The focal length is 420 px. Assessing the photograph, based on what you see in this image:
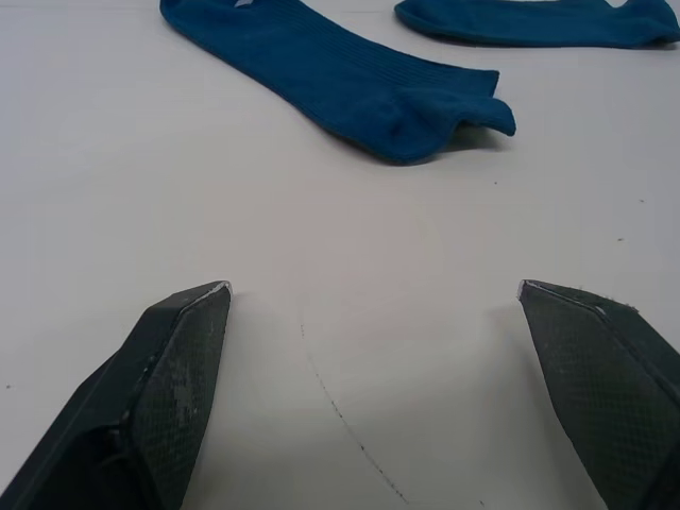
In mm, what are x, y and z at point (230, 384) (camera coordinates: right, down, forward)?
(-25, 30, 96)

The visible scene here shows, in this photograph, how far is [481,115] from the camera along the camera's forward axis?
0.502 ft

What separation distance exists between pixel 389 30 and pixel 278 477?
25.3cm

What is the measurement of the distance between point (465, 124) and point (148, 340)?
0.153 meters

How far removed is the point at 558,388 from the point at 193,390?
0.071m

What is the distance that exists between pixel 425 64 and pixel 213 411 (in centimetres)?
18.8

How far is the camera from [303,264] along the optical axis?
0.119 meters

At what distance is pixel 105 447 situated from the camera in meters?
0.055

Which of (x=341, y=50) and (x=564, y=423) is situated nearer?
(x=564, y=423)

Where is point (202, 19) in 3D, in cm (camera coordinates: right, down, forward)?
(-7.4, -12.4, 22.1)

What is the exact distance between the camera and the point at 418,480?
0.282 ft

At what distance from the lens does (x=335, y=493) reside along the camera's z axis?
0.274 feet

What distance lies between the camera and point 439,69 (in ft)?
0.677

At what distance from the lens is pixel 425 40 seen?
0.825 ft

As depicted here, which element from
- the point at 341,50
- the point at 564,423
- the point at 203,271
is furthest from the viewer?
the point at 341,50

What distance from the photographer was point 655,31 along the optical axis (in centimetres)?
28.4

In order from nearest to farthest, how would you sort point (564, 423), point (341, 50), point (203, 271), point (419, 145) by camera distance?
point (564, 423) < point (203, 271) < point (419, 145) < point (341, 50)

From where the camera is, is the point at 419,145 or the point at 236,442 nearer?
the point at 236,442

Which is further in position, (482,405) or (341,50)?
(341,50)

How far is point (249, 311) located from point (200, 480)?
40 mm

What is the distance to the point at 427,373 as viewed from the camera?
10.2 centimetres

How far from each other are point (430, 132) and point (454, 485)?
0.381ft

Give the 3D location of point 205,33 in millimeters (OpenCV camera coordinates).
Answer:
(-69, -112, 213)
